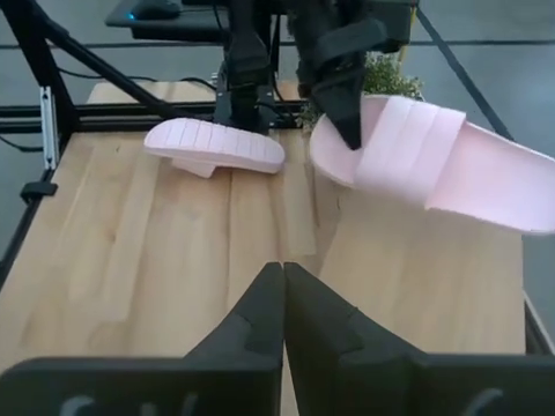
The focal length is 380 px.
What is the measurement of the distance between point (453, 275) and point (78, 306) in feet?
1.589

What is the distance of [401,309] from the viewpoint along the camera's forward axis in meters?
0.377

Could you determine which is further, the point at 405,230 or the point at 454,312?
the point at 405,230

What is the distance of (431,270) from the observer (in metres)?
0.407

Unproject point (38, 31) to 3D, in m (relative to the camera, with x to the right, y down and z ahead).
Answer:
(-0.403, -0.298, 0.603)

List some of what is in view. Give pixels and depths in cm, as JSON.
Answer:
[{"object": "strap", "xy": [406, 148], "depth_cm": 35.9}]

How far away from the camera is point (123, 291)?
531 millimetres

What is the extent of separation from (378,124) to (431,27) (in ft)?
10.515

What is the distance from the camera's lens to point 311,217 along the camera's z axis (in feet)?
2.086

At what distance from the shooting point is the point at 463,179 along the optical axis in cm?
37.3

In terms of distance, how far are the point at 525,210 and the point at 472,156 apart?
6.8 cm

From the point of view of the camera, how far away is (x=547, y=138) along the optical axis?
2217 millimetres

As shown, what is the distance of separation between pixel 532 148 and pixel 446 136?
220.5cm

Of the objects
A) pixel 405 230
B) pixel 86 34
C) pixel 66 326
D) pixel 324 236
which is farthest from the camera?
pixel 86 34

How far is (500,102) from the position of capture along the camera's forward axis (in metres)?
2.430

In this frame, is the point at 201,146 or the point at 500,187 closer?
the point at 500,187

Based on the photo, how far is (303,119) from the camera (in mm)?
606

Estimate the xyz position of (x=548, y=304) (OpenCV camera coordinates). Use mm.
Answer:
(1051, 376, 1526)
